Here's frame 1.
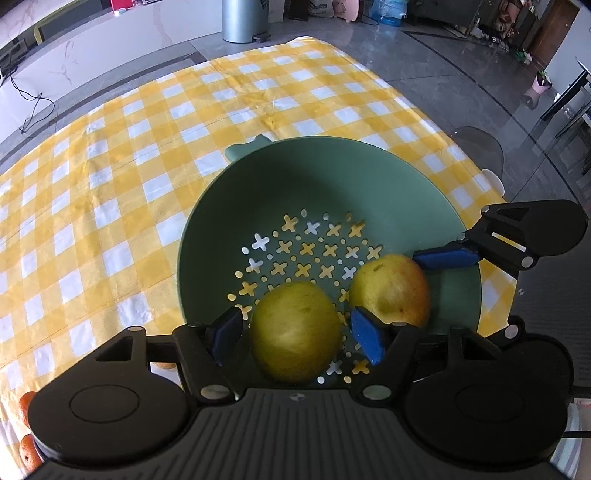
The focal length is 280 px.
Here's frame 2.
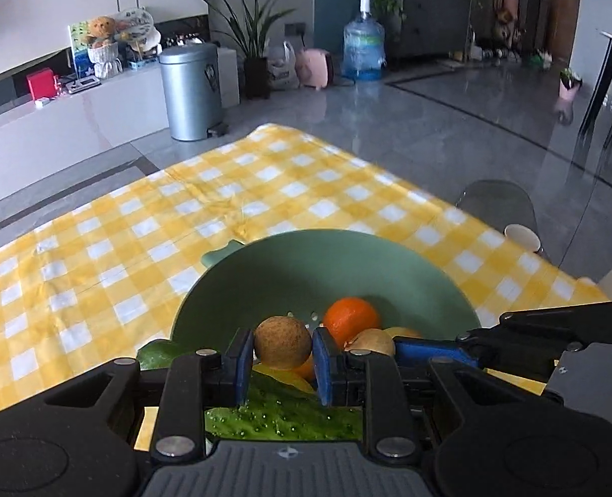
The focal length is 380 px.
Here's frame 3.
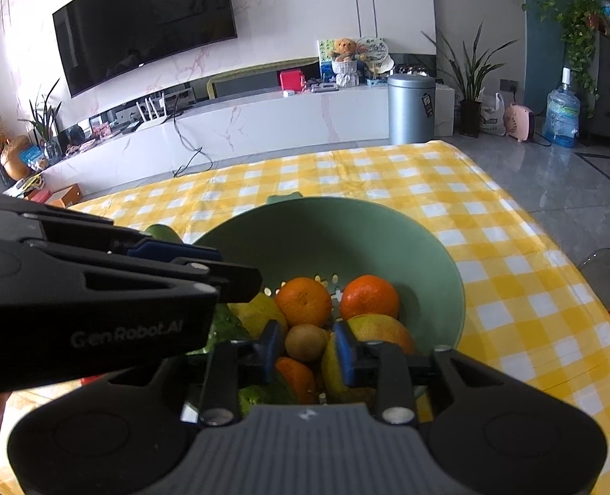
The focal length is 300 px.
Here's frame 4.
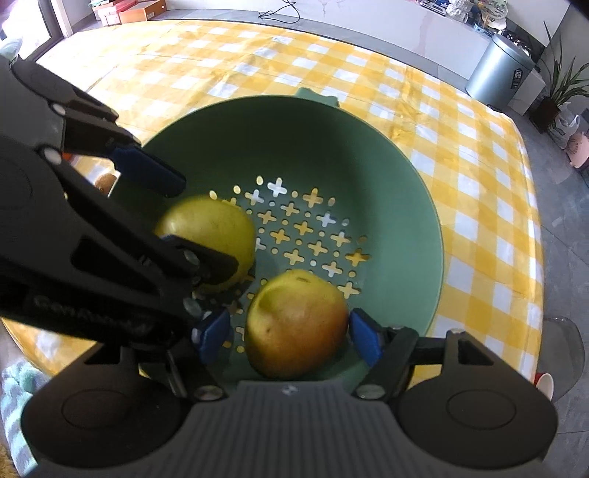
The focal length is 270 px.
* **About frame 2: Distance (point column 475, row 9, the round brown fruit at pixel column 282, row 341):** 4044 mm
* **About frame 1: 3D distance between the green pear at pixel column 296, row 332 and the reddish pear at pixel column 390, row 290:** 73 mm
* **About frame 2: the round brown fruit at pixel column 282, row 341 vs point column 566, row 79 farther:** point column 566, row 79
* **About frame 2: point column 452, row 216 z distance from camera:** 449 mm
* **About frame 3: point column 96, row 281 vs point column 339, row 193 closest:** point column 96, row 281
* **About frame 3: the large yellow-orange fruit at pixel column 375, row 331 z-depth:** 173 mm
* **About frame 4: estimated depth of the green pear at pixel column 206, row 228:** 159 mm
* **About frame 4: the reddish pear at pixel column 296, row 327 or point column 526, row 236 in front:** the reddish pear at pixel column 296, row 327
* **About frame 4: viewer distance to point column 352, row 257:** 219 mm
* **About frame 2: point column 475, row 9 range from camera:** 2900 mm
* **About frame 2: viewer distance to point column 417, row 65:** 2763 mm
